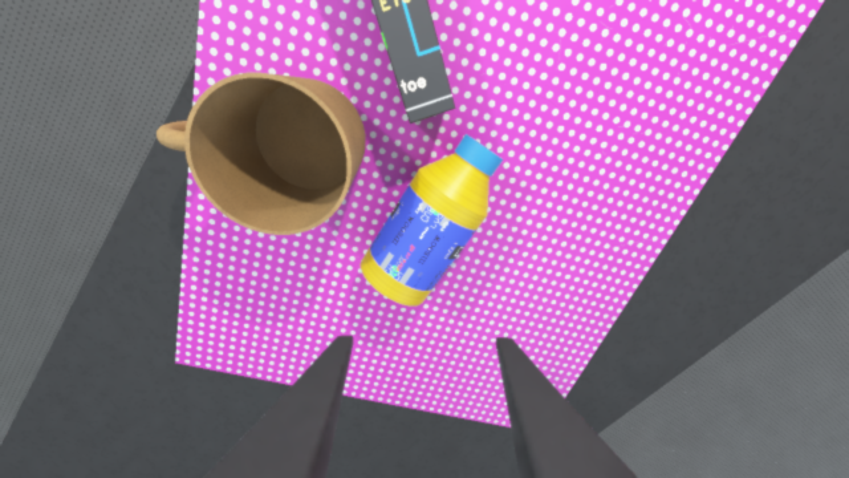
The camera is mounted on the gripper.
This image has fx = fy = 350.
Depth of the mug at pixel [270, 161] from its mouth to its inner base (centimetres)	7.9cm
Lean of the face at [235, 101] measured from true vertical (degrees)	1 deg
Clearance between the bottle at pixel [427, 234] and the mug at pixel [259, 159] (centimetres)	3.4cm
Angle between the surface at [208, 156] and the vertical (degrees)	1 deg
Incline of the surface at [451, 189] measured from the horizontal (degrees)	38 deg
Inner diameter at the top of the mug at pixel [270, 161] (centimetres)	7.5cm
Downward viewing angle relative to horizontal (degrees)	66 deg
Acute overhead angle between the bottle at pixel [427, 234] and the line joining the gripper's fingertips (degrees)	58 deg
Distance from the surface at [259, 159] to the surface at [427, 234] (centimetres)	13.0cm
